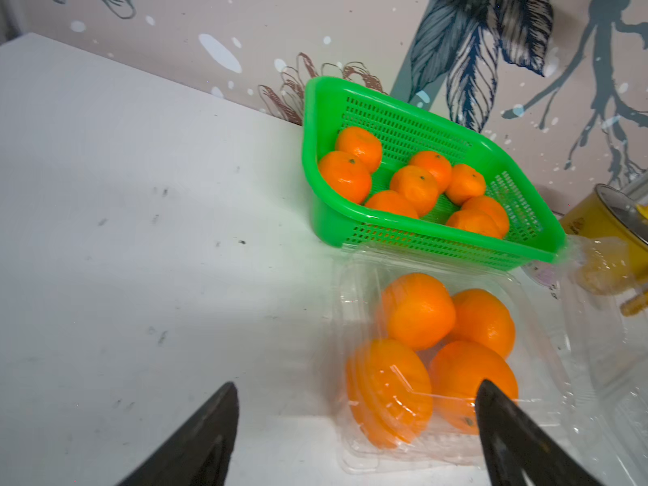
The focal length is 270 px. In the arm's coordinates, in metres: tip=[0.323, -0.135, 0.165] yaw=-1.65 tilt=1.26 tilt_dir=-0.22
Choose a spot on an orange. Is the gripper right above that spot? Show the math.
Orange: at (465, 363)
Spot straight below the gripper: (272, 455)
Error right in the picture ≈ 0.138 m
Error up in the picture ≈ 0.057 m
Picture right, in the arm's axes = (cos(yaw), sin(yaw)) = (cos(-1.65), sin(-1.65)) = (-0.079, -0.997)
Picture up, in the arm's axes = (-sin(yaw), cos(yaw)) = (0.997, -0.079)
Move = error right * picture right + error up * picture up = 0.138 * (-0.079, -0.997) + 0.057 * (0.997, -0.079) = (0.046, -0.142) m
New position = tip + move = (0.323, -0.135) + (0.046, -0.142) = (0.369, -0.277) m
Distance to move = sqrt(0.046^2 + (-0.142)^2) = 0.149 m
Lined up (within 0.02 m)? 0.149 >= 0.02, so no
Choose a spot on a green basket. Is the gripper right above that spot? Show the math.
Green basket: at (341, 103)
Spot straight below the gripper: (272, 455)
Error right in the picture ≈ 0.010 m
Error up in the picture ≈ 0.399 m
Picture right, in the arm's axes = (cos(yaw), sin(yaw)) = (cos(-1.65), sin(-1.65)) = (-0.079, -0.997)
Picture up, in the arm's axes = (-sin(yaw), cos(yaw)) = (0.997, -0.079)
Move = error right * picture right + error up * picture up = 0.010 * (-0.079, -0.997) + 0.399 * (0.997, -0.079) = (0.397, -0.041) m
New position = tip + move = (0.323, -0.135) + (0.397, -0.041) = (0.720, -0.176) m
Distance to move = sqrt(0.397^2 + (-0.041)^2) = 0.399 m
Lined up (within 0.02 m)? 0.399 >= 0.02, so no
